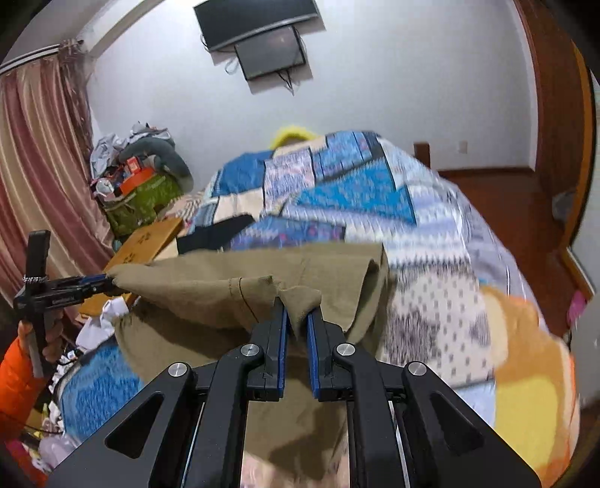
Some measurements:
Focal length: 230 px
Point [378, 165] is at a depth of 569 mm.
Point [126, 211] is at a depth of 1420 mm.
By my estimate, point [167, 213] is 1046 mm from the camera.
The estimated depth of point [402, 265] from the camera is 353 mm.
In this photo, of point [170, 190] and point [479, 255], the one closer to the camera is point [479, 255].
